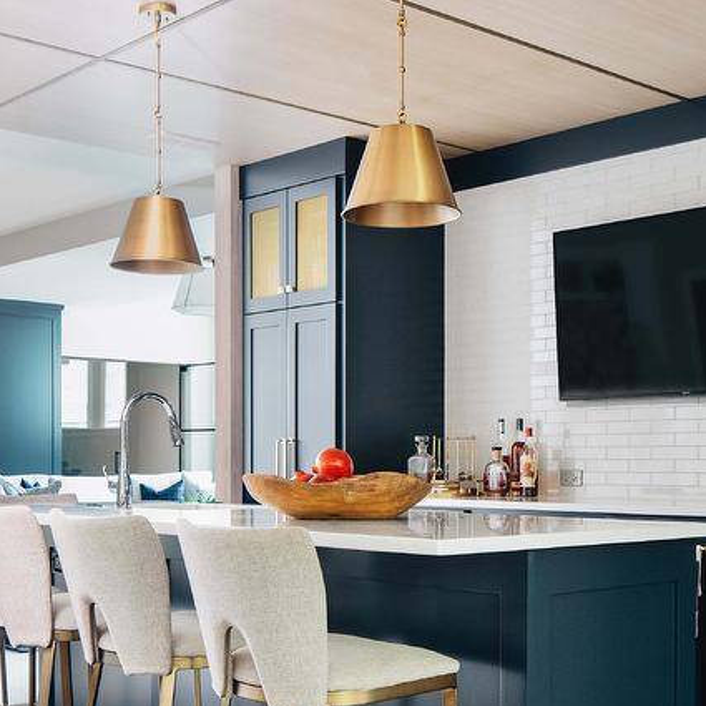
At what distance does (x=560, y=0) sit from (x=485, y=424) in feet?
7.69

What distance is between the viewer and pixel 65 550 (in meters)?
3.00

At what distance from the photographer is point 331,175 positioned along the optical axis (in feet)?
18.9

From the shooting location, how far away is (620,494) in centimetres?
521

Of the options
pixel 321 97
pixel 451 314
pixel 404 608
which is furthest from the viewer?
pixel 451 314

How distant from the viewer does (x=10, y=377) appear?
39.8 feet

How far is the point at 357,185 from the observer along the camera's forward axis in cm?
326

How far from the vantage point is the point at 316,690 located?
2.35 meters

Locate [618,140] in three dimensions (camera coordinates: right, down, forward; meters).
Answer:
(1.16, -0.92, 5.34)

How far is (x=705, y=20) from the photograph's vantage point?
4145mm

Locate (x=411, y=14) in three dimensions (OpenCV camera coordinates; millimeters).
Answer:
(195, -1134, 4142)

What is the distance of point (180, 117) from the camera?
5.38m

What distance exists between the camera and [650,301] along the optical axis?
508cm

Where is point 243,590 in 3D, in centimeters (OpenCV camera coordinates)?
(-22, 48, 239)

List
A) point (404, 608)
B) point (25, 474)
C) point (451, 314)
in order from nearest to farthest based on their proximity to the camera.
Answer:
1. point (404, 608)
2. point (451, 314)
3. point (25, 474)

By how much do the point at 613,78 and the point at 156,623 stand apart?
3.02 m

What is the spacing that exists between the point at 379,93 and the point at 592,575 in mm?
2771

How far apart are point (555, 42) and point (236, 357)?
2507 millimetres

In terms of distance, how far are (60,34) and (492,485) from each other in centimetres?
270

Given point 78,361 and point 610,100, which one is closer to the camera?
point 610,100

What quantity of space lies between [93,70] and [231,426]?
6.87ft

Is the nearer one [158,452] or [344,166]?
[344,166]

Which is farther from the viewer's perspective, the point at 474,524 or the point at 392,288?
the point at 392,288
